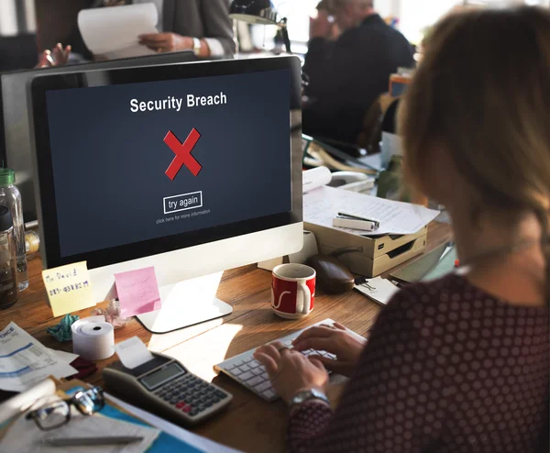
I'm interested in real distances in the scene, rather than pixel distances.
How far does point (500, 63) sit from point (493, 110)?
50mm

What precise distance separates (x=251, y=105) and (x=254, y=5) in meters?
0.77

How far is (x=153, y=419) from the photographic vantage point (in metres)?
0.96

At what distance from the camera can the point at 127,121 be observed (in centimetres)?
117

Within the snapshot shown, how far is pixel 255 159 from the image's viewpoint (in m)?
1.35

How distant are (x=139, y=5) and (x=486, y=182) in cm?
189

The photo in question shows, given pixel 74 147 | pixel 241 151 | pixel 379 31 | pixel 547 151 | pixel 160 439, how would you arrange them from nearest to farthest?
1. pixel 547 151
2. pixel 160 439
3. pixel 74 147
4. pixel 241 151
5. pixel 379 31

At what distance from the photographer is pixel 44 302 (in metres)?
1.39

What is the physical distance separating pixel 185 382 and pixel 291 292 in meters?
0.34

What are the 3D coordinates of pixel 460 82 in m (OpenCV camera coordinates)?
(0.20, -0.15, 0.71)

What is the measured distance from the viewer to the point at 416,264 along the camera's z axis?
5.34 feet

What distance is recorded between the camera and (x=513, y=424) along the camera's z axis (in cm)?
84

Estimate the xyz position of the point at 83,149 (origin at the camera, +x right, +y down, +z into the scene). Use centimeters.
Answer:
(-33, -13, 113)

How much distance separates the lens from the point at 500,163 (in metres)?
0.69

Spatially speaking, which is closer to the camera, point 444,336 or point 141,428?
point 444,336

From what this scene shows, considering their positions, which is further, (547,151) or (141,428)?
(141,428)

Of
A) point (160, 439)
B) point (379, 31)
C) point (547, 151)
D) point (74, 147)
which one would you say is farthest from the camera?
point (379, 31)

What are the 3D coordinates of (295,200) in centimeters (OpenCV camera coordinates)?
(5, -6, 143)

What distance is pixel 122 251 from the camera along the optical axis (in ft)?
4.00

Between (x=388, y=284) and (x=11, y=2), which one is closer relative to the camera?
(x=388, y=284)

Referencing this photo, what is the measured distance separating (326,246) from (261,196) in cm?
29

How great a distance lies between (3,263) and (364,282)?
0.78 metres

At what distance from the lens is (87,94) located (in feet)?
3.66
